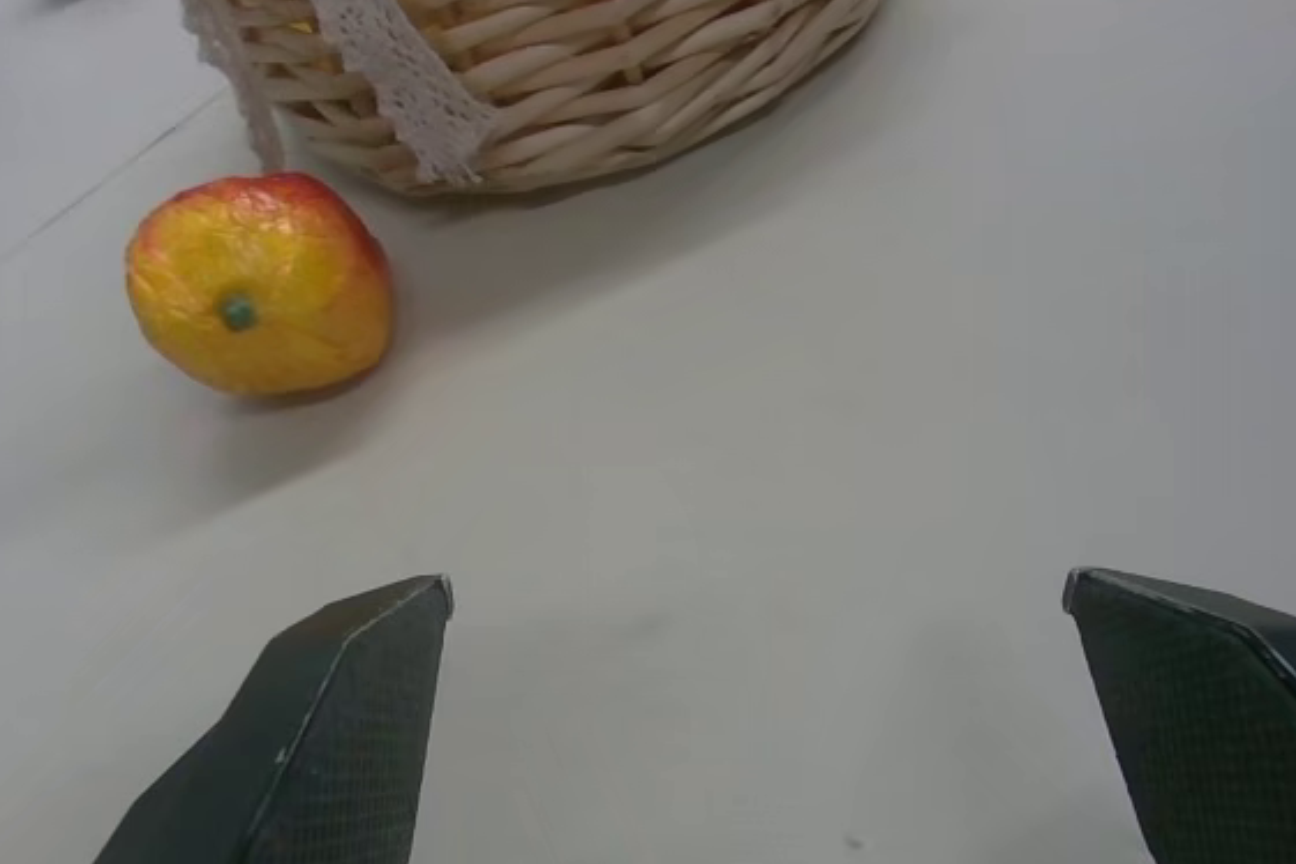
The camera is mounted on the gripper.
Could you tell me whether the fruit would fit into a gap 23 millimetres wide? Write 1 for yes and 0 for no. 0
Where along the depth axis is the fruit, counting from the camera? 188 millimetres
